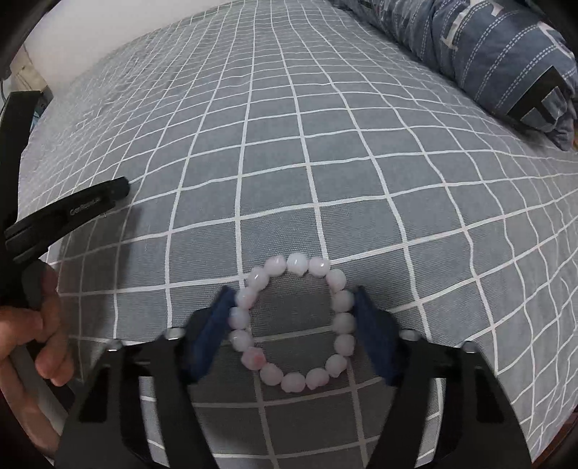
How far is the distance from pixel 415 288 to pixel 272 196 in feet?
0.343

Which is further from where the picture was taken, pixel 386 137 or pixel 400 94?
pixel 400 94

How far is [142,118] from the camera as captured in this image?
225mm

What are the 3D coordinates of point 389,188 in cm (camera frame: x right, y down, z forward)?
(6.4, -3.2, 13.9)

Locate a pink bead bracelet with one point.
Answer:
(340, 281)

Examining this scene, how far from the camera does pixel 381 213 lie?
13.1 centimetres

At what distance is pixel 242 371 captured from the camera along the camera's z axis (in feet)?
0.325

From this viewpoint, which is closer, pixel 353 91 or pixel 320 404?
pixel 320 404

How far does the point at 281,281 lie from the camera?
118 millimetres

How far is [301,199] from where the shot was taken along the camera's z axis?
14.0 centimetres

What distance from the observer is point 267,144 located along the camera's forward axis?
0.168 metres

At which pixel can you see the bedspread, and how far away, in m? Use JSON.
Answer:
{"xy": [289, 144], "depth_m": 0.166}

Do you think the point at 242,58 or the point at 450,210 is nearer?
the point at 450,210

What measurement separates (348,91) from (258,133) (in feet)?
0.403

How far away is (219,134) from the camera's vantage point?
18.1 cm

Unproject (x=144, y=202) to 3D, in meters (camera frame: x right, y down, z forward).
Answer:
(-0.121, -0.026, 0.148)

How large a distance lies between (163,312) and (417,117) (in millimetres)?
273

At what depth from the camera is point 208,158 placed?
16.5 centimetres

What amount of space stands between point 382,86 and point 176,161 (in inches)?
9.99
